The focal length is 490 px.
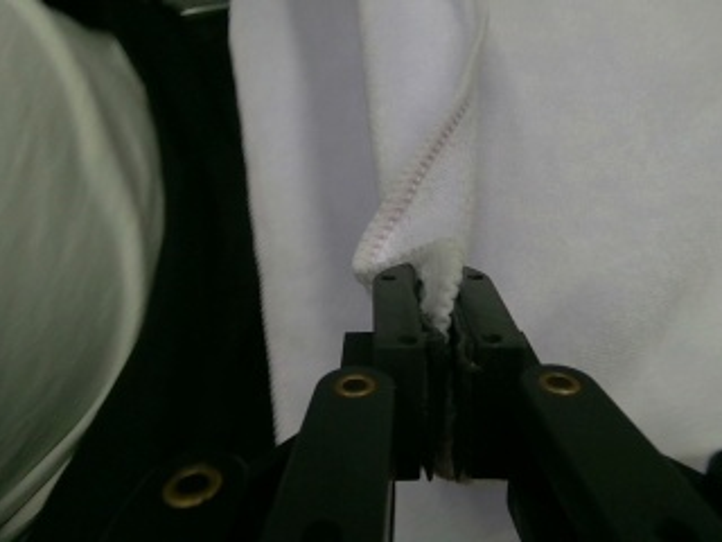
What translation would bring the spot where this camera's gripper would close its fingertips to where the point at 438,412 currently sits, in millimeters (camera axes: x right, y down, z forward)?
(0, 18, -21)

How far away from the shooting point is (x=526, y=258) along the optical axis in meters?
0.19

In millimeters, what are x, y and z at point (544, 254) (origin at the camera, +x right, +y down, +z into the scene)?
(73, -7, 190)

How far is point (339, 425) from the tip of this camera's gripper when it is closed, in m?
0.05

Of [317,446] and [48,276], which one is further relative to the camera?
[48,276]

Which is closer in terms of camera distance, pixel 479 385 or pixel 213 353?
pixel 479 385

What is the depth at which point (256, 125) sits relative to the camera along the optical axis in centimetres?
23.6

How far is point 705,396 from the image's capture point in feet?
0.54

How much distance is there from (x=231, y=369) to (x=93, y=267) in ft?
0.25

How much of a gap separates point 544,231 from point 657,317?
5.2 centimetres

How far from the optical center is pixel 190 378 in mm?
234

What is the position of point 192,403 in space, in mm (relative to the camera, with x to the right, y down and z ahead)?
(-78, 62, 232)

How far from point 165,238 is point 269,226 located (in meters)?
0.07

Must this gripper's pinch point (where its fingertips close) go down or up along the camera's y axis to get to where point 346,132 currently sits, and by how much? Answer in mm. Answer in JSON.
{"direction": "up", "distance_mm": 72}

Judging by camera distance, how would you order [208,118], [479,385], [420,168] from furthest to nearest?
1. [208,118]
2. [420,168]
3. [479,385]

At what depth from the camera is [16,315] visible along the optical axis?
0.652 ft

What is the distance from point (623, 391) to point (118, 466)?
20.9 cm

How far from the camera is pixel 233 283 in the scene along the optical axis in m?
0.25

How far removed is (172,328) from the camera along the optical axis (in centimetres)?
23.7

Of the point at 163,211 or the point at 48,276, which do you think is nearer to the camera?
the point at 48,276

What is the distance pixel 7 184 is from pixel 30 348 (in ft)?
0.22

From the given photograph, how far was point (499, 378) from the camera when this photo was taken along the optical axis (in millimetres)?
78

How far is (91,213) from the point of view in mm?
222

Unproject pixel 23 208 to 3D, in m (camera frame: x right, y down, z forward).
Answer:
(-0.135, -0.025, 0.203)

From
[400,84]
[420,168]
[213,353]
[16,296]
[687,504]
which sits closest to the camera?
[687,504]

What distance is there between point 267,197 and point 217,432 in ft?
0.36

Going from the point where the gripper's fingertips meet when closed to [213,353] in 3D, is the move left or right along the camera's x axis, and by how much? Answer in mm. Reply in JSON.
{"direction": "left", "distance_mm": 86}
